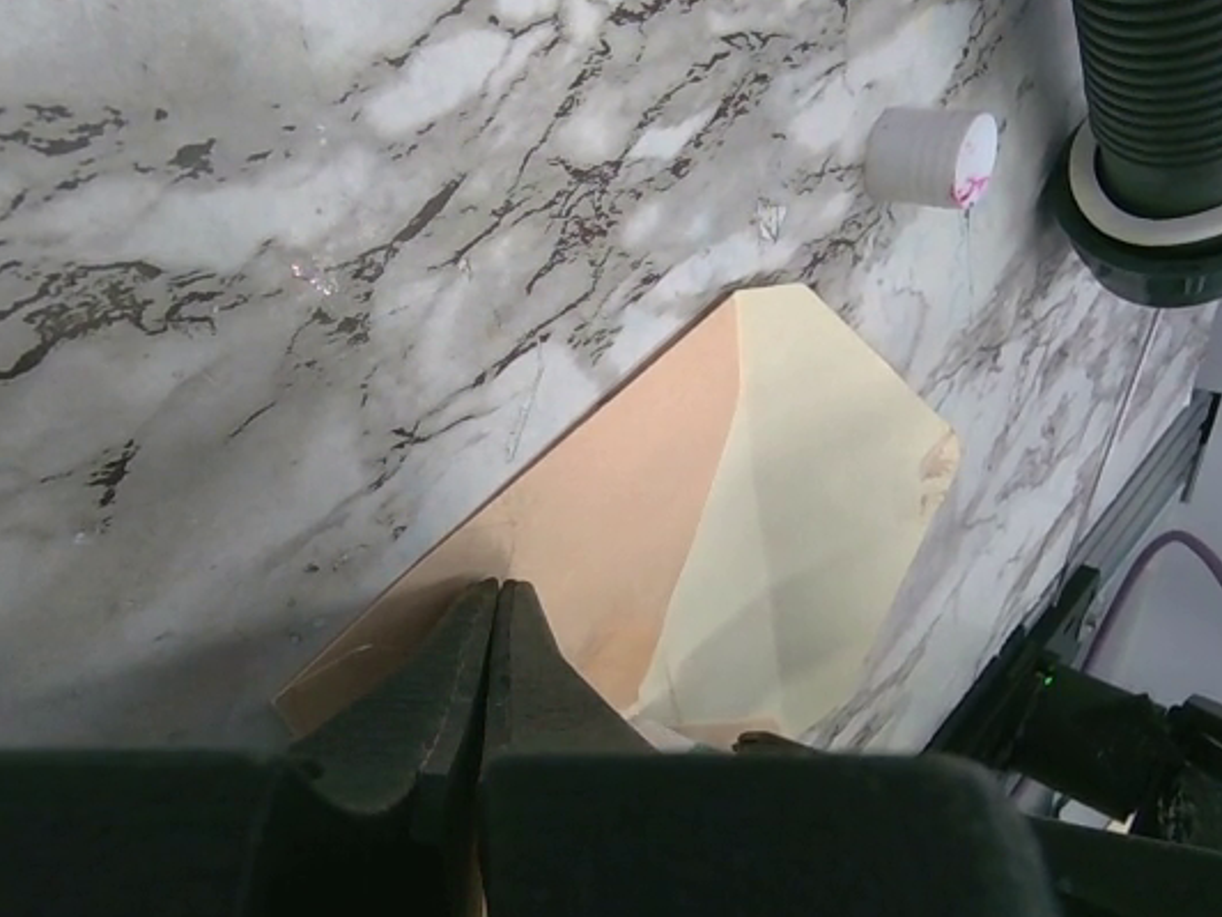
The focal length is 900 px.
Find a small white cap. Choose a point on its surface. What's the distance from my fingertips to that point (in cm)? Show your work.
Where the fingertips would meet: pixel (495, 601), depth ≈ 14.9 cm
Small white cap: pixel (933, 155), depth ≈ 18.7 cm
Ahead = object depth - fingertip depth = 18.7 - 14.9 = 3.8 cm
Right of the fingertips ≈ 9.0 cm
Down from the fingertips ≈ -8.8 cm
Straight-line distance = √(ahead² + right² + down²) = √(3.8² + 9.0² + (-8.8)²) = 13.1 cm
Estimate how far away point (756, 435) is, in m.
0.20
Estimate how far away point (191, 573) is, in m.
0.11
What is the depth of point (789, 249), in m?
0.19
